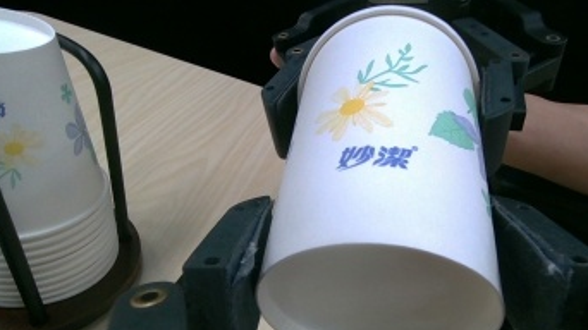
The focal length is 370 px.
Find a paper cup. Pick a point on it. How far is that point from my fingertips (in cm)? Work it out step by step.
Where the fingertips would meet: at (374, 224), depth ≈ 11.4 cm
Paper cup: at (379, 291), depth ≈ 7.3 cm
Forward = object depth − fingertip depth = 7.3 − 11.4 = -4.1 cm
Right of the fingertips ≈ -0.2 cm
Down from the fingertips ≈ 1.1 cm
Straight-line distance = √(forward² + right² + down²) = √((-4.1)² + (-0.2)² + 1.1²) = 4.2 cm
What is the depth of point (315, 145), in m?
0.082
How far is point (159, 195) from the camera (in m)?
0.297
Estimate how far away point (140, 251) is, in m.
0.240
